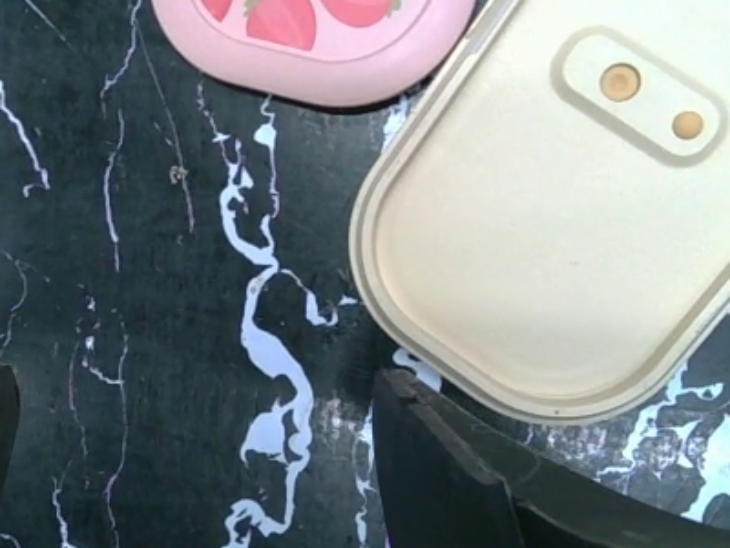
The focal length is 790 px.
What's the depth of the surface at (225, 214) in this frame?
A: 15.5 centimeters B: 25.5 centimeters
B
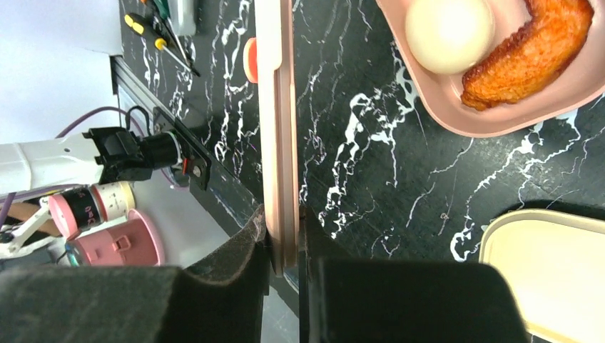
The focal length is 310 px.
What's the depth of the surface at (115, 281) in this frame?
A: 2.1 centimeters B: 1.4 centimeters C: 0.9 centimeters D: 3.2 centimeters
D
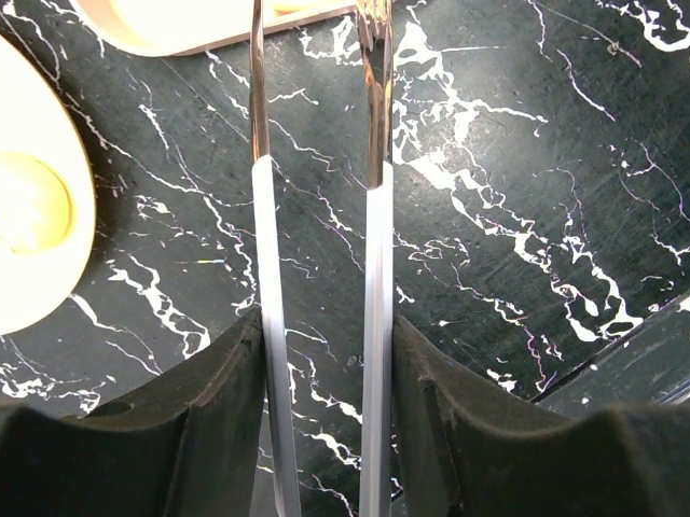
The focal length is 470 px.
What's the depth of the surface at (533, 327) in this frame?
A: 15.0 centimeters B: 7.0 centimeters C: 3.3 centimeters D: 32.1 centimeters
D
